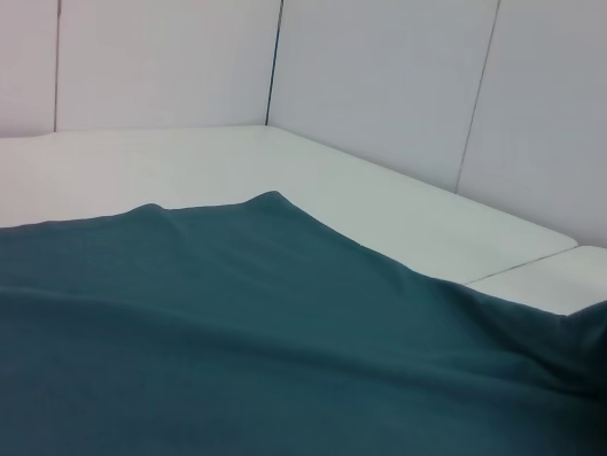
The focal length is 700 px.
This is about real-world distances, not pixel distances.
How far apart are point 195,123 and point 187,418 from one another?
0.772 meters

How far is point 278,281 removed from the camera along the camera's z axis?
596mm

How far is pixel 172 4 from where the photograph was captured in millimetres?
1015

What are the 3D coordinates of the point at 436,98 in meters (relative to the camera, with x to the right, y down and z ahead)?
(0.188, -0.184, 0.986)

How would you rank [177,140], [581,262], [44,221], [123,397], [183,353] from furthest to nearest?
[177,140] → [581,262] → [44,221] → [183,353] → [123,397]

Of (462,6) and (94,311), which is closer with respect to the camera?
(94,311)

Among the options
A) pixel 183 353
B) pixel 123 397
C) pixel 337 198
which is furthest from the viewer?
pixel 337 198

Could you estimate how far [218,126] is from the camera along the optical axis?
1.149 meters

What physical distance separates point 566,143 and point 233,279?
49.7 cm

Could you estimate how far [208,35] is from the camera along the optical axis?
1.076 metres

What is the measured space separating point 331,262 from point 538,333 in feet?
0.668

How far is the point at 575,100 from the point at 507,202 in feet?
0.516

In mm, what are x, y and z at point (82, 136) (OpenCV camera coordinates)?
(-300, -125, 955)

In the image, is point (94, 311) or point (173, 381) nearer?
point (173, 381)

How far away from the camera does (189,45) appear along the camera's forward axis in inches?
41.66

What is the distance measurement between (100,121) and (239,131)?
230 millimetres

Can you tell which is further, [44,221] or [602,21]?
[602,21]

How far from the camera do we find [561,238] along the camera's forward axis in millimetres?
850

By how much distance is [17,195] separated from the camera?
0.706 metres

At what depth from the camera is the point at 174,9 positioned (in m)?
1.020

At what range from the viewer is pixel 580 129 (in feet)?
2.796

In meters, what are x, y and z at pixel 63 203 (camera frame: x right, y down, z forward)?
(-0.239, -0.024, 0.704)

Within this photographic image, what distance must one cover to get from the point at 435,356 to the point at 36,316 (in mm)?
280
